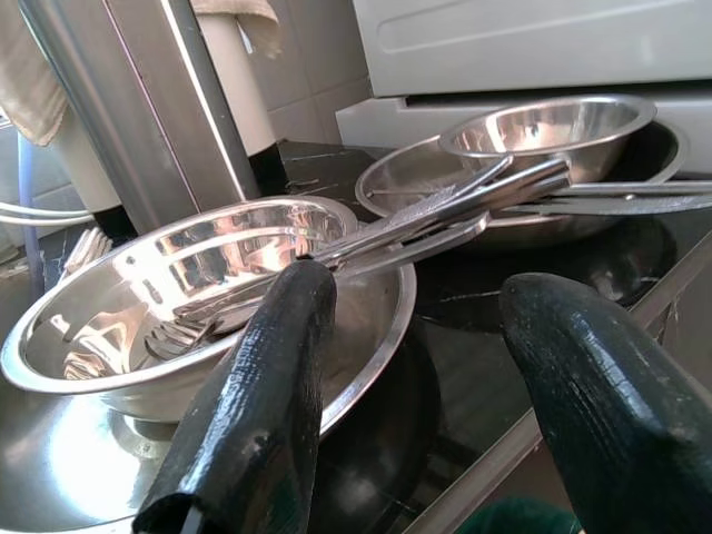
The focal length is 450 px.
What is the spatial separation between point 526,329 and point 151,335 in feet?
0.600

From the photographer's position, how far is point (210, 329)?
0.658 feet

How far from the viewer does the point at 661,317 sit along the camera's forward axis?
196 millimetres

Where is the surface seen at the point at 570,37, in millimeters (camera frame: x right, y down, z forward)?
(174, -183, 363)

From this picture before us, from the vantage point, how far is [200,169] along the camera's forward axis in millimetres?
348

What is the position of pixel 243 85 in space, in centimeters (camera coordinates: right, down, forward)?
(-12.2, -18.9, 47.8)

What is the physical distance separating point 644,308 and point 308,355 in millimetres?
176

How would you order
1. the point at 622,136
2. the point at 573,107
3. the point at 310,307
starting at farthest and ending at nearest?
1. the point at 573,107
2. the point at 622,136
3. the point at 310,307

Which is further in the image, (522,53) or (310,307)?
(522,53)

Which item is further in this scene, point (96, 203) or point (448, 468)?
point (96, 203)

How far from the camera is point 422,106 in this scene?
1.690 ft

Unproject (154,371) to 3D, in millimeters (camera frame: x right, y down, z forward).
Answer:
(-64, 35, 141)

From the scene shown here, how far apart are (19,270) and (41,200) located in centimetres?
8.3

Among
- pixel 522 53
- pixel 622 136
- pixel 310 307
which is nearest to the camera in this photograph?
pixel 310 307

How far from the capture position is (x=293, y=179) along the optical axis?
1.625 feet

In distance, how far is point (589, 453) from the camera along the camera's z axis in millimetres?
65

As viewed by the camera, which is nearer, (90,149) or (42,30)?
(42,30)

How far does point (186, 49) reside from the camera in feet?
1.068

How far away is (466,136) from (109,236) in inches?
13.97

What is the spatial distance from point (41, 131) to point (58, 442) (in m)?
0.309

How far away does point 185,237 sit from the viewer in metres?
0.235

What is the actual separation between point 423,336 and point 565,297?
12.2 centimetres

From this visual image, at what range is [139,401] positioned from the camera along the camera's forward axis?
15.6cm
